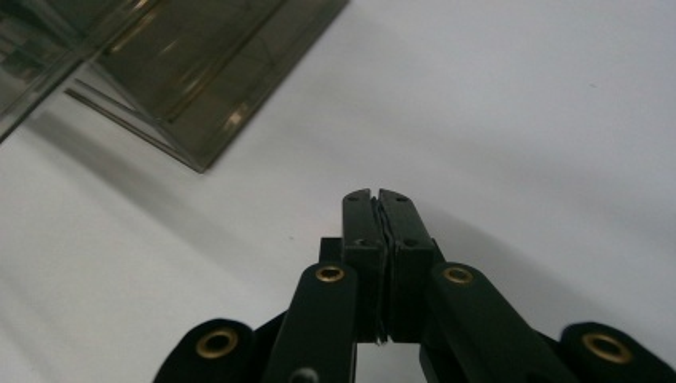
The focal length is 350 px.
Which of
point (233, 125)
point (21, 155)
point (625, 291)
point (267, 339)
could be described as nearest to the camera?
point (267, 339)

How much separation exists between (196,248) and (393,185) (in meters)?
0.088

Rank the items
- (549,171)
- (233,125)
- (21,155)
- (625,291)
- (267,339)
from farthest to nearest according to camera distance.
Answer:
(21,155) > (233,125) > (549,171) > (625,291) > (267,339)

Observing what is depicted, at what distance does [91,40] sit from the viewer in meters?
0.099

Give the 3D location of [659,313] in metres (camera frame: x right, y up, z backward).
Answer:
(0.107, -0.041, -0.115)

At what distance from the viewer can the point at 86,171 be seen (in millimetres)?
175

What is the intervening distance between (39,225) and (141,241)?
0.190ft

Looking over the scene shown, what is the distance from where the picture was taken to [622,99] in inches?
5.91

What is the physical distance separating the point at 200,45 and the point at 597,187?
6.43 inches

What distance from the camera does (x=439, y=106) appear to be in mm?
162

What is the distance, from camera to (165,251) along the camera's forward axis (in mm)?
149

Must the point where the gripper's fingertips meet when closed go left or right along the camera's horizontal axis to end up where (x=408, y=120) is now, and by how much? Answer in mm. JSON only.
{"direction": "right", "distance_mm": 24}

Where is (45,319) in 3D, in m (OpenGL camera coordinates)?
(-0.123, -0.054, -0.145)

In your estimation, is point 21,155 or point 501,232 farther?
point 21,155

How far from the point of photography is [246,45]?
0.488ft

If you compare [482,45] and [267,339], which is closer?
[267,339]

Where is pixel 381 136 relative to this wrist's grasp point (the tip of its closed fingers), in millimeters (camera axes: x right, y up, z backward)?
(12, 32, -47)

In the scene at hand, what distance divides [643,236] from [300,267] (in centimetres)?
12.8

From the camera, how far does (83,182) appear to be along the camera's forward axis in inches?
6.79

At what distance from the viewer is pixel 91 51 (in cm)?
10.0

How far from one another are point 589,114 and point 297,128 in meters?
0.130

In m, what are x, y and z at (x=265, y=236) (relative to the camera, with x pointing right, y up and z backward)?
(-0.030, -0.019, -0.145)

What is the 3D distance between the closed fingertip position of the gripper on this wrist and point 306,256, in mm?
38

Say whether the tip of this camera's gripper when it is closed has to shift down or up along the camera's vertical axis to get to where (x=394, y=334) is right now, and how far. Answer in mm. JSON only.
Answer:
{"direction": "down", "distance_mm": 26}

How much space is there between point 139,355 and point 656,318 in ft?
0.603

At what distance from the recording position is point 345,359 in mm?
50
